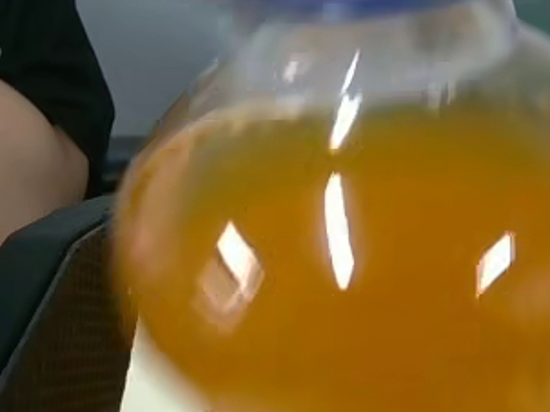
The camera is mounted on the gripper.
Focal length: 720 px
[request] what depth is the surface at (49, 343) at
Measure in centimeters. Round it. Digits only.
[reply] 7
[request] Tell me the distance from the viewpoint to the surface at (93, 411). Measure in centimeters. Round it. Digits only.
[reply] 8
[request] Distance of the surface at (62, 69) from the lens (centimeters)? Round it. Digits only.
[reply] 51
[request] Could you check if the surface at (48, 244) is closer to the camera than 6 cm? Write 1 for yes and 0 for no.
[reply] 0
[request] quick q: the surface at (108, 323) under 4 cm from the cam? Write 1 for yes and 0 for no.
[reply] 0
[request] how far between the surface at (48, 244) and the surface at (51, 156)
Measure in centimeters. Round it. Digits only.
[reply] 41
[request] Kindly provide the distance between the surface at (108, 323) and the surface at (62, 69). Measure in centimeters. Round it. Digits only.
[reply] 46
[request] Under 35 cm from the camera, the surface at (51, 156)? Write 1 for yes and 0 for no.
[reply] 0
